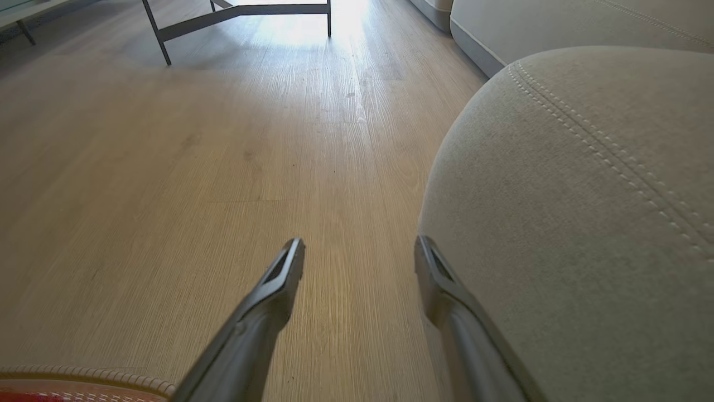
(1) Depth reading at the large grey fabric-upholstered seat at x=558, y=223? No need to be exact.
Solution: Roughly 14 cm.
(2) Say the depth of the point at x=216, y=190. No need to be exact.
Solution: It's 58 cm away.
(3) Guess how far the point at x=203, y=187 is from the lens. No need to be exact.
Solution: Maybe 58 cm.
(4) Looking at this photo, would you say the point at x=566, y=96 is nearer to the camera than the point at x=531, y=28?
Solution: Yes
